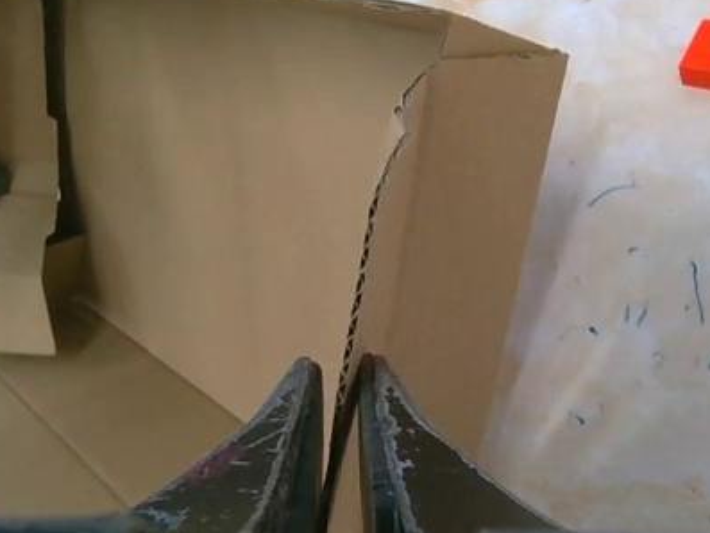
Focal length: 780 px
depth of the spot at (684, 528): 24.3 centimeters
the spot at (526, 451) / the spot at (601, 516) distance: 3.4 centimeters
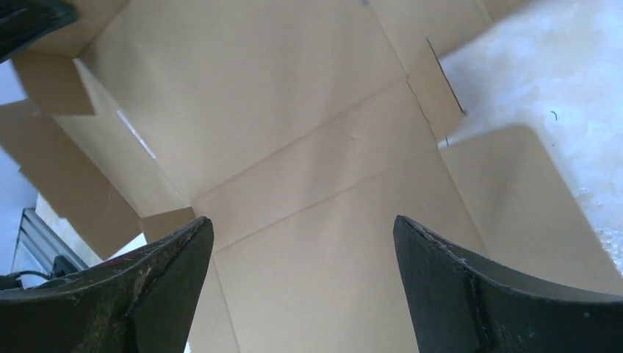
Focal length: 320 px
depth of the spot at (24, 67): 28.4 centimeters
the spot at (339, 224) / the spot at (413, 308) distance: 15.7 centimeters
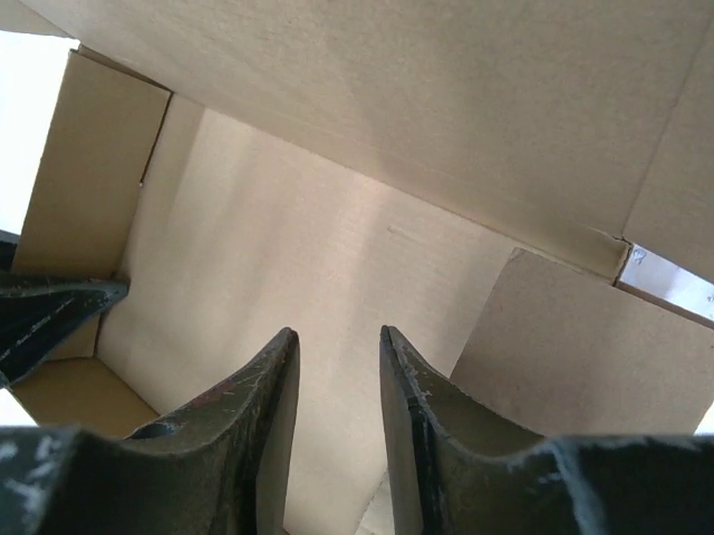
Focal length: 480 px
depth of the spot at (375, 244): 21.9 centimeters
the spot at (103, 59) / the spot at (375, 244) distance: 17.1 centimeters
